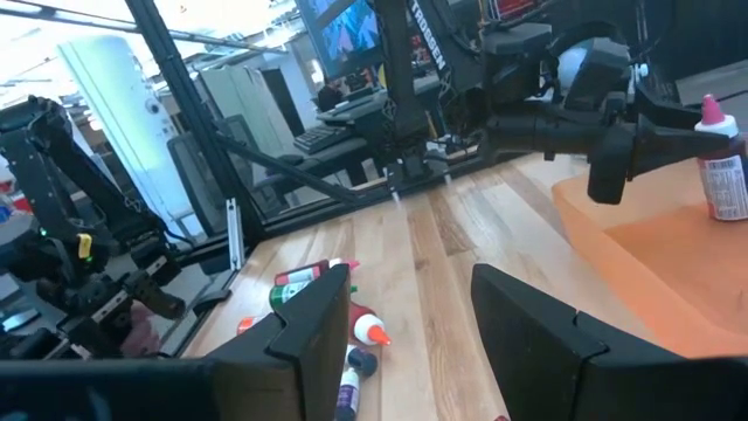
The end effector reaches the pink nozzle at (713, 116) with its fingertips after moving 0.294 m to the right, 0.018 m up and 0.255 m forward.
In the gripper's forward direction, the gap from the tips to the pink-tipped bottle at (722, 165) measures 0.236 m.
The pink-tipped bottle at (722, 165) is positioned to the gripper's right.
